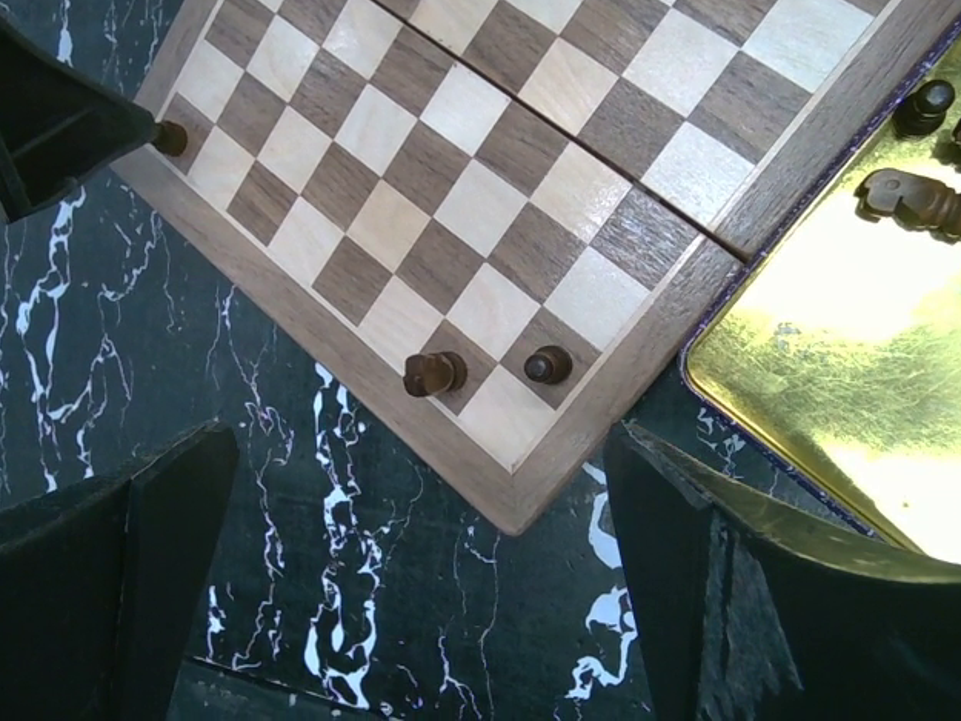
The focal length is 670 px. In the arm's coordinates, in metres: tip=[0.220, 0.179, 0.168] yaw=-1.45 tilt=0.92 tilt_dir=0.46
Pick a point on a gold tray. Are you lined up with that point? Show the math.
Gold tray: pixel (843, 352)
Spot straight below the gripper: (554, 396)
Gap right in the image: about 0.106 m
Gap up in the image: about 0.017 m
Image right, in the arm's axes = (cos(yaw), sin(yaw)) = (cos(-1.45), sin(-1.45)) = (0.121, -0.993)
Image up, in the arm's axes = (-sin(yaw), cos(yaw)) = (0.993, 0.121)
Move = gap right * image right + gap up * image up = 0.106 * (0.121, -0.993) + 0.017 * (0.993, 0.121) = (0.030, -0.103) m
Target = tip + move = (0.220, 0.179) + (0.030, -0.103) = (0.250, 0.076) m
Length of the move = sqrt(0.030^2 + (-0.103)^2) = 0.107 m
Lined up (within 0.02 m)? 0.107 >= 0.02, so no
